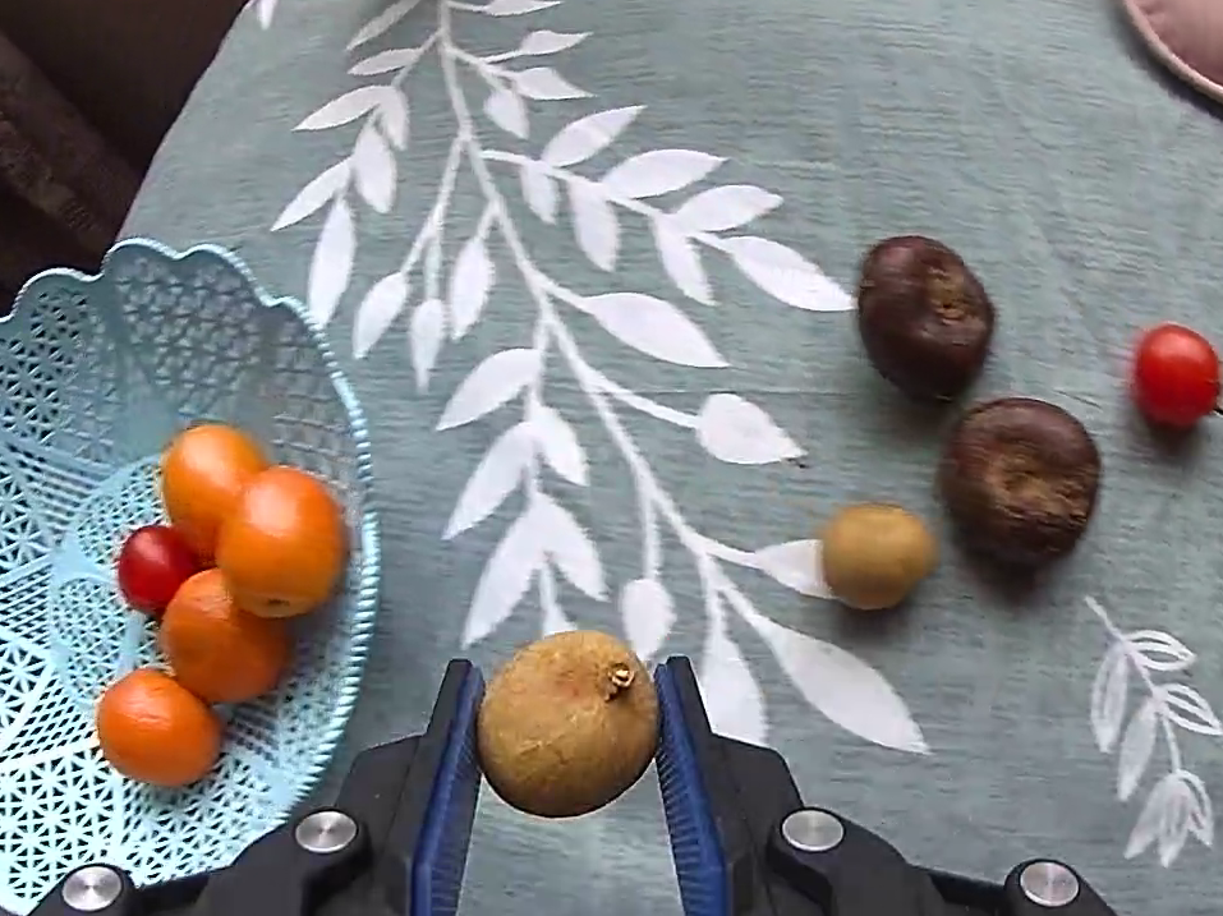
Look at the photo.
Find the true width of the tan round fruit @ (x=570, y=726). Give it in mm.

roughly 25 millimetres

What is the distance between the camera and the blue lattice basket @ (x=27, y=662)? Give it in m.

roughly 0.240 metres

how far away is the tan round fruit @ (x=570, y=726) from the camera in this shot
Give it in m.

roughly 0.103 metres

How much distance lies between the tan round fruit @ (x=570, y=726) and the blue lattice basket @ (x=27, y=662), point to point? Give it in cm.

roughly 24.9 centimetres

